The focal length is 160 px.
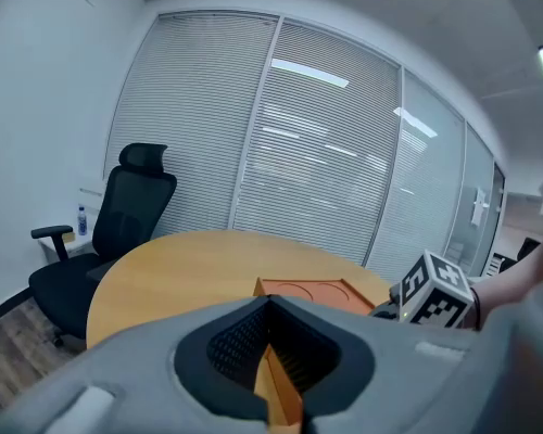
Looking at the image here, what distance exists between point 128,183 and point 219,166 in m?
0.580

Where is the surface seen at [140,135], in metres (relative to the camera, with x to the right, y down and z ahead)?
(-0.950, -0.591, 0.927)

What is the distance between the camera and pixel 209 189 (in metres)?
1.045

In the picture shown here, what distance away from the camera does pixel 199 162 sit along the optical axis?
39.56 inches

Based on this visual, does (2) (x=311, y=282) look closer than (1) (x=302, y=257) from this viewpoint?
Yes

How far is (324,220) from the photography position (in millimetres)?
1137

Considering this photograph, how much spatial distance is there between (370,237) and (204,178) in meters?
1.325

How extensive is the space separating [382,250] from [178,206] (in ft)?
5.401

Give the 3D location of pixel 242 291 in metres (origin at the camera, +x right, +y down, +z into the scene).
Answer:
(-0.077, 0.200, 0.414)

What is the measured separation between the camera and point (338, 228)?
115.7cm

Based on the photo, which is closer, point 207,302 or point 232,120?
point 207,302

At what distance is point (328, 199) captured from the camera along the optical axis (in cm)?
110.8

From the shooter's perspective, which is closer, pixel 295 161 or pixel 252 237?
pixel 252 237

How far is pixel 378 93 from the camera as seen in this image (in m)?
0.966

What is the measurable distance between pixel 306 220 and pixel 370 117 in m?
0.933

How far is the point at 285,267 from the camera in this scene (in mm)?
615

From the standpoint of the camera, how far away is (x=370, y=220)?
1.168 m

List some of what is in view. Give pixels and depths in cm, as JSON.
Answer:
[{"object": "black office chair", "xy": [124, 224], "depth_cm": 74.7}, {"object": "box", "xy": [308, 291], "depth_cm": 35.3}]
